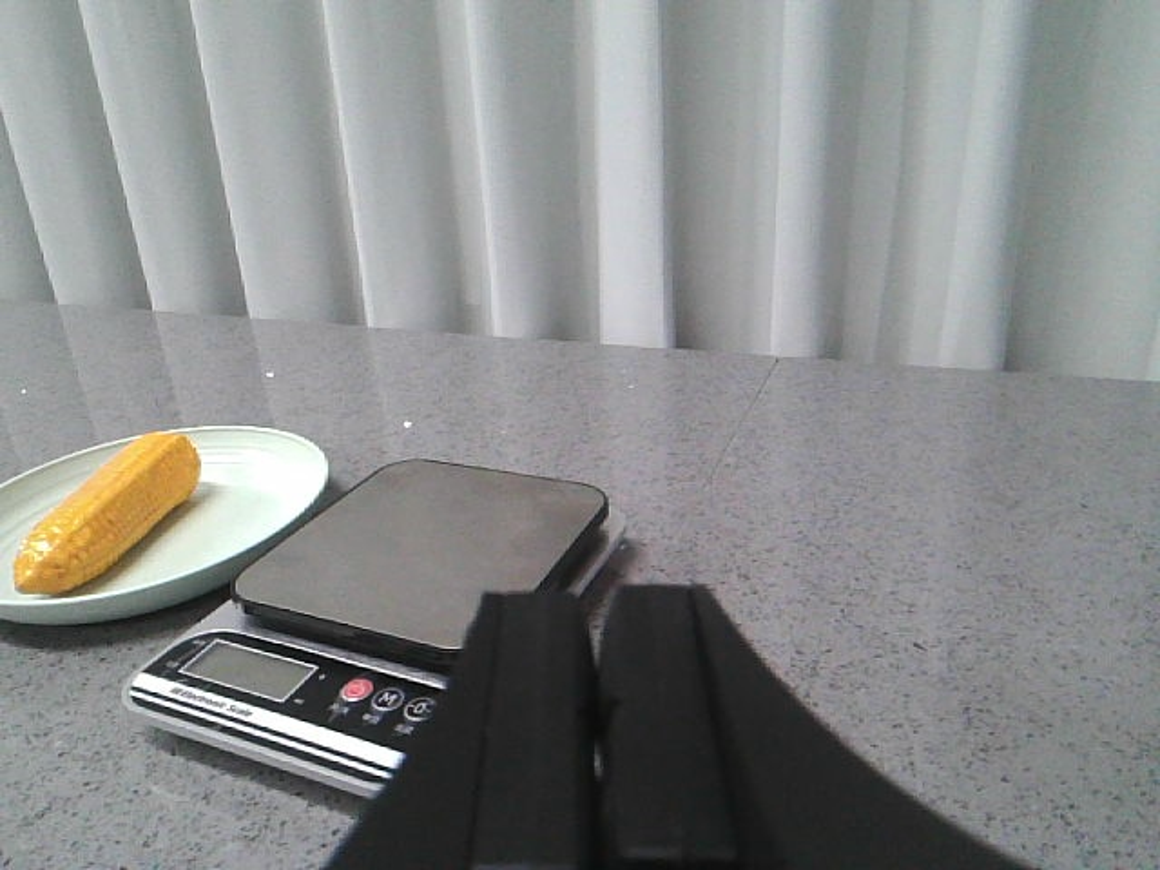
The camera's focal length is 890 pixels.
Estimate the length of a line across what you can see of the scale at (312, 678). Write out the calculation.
Real size ≈ 19.1 cm
Edge pixels: (235, 753), (521, 475)
Size in pixels = sqrt((521 - 235)^2 + (753 - 475)^2) = 399 px
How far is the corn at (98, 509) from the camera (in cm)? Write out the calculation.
Real size ≈ 4.3 cm
Edge pixels: (79, 488), (131, 546)
Size in pixels = sqrt((131 - 79)^2 + (546 - 488)^2) = 78 px
Depth = focal length * real size / size in pixels = 890 * 4.3 / 78 = 49.1 cm
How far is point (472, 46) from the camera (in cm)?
72.2
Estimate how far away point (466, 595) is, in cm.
38.3
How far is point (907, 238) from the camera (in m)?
0.68
